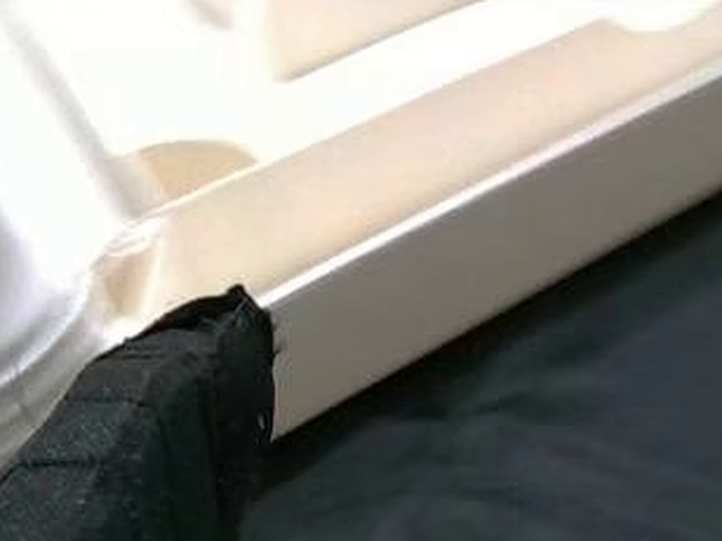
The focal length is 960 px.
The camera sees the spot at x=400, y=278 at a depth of 8.1 inches.
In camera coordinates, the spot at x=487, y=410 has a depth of 7.9 inches.
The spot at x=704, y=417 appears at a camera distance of 7.2 inches.
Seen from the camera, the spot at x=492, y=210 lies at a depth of 8.2 inches.
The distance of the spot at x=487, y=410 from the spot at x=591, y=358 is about 1.0 inches.
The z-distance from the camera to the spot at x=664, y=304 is 8.3 inches.
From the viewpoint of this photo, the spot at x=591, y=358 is 8.0 inches away.
